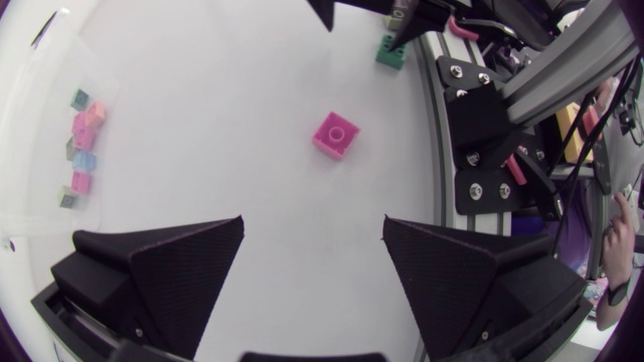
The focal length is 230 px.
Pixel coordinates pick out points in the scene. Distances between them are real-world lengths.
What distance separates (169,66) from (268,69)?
0.485ft

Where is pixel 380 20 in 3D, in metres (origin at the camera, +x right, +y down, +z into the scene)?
(0.092, -0.193, 0.253)

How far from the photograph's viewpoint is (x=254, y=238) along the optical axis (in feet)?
0.652

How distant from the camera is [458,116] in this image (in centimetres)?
16.5

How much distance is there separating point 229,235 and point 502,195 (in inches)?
8.68

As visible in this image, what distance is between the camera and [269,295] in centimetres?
18.7

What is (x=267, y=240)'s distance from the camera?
198mm

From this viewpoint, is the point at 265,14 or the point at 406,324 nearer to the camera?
the point at 406,324

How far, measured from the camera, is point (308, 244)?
0.646ft

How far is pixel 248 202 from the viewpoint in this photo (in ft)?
0.676

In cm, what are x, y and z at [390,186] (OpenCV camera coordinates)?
(7.4, 2.1, 20.6)

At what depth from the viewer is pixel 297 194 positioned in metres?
0.207

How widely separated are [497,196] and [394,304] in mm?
141

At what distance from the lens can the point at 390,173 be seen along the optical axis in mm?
209

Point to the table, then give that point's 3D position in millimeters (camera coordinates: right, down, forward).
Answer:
[222,120], at (-95, -46, 225)

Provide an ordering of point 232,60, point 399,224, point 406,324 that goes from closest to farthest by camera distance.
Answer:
point 399,224, point 406,324, point 232,60

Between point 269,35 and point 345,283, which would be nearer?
point 345,283

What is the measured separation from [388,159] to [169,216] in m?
0.234

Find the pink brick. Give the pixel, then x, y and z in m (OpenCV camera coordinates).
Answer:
(335, 135), at (0.021, -0.026, 0.203)
